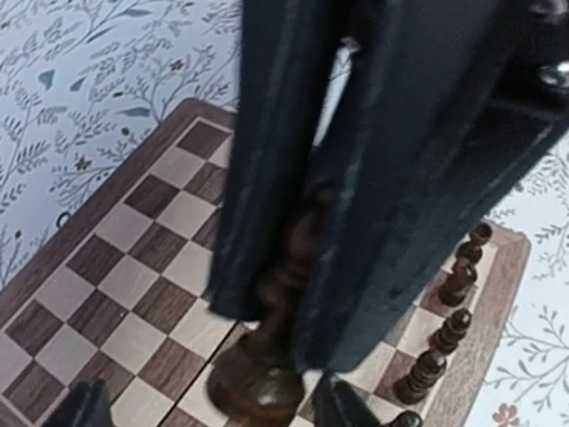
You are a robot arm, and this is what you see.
Q1. State the distance between the gripper fingertips and the board at x=107, y=307. Measure in millimeters.
A1. 233 millimeters.

Q2. how far ahead of the gripper tips is the dark pawn at x=453, y=334 along its axis
Measure in millimeters.
A2. 115 millimeters.

Q3. need to line the fingers up with the dark pawn at x=453, y=334, which way, left or right?
A3. Right.

